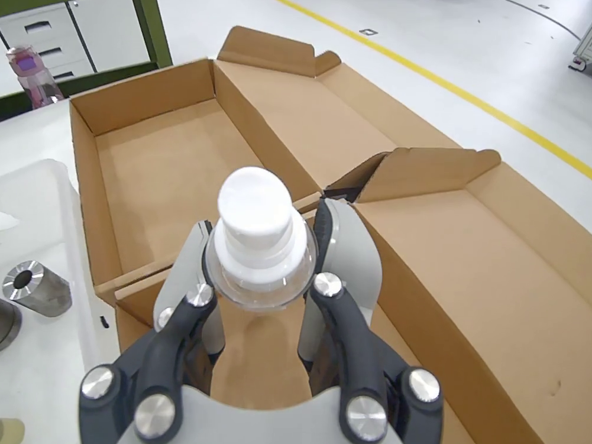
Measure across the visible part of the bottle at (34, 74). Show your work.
Physical span ≈ 7.3 cm
Edge pixels: (19, 83), (46, 68)
Span in the image = √((46 − 19)² + (83 − 68)²) = 31 px
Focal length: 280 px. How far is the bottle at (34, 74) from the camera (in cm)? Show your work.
Distance from the camera = focal length × physical span / span in the image = 280 × 7.3 / 31 = 65.9 cm
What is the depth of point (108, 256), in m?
0.28
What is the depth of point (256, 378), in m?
0.24
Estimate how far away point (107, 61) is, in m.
1.67
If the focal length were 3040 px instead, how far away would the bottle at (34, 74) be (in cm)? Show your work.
Distance from the camera = focal length × physical span / span in the image = 3040 × 7.3 / 31 = 715.9 cm
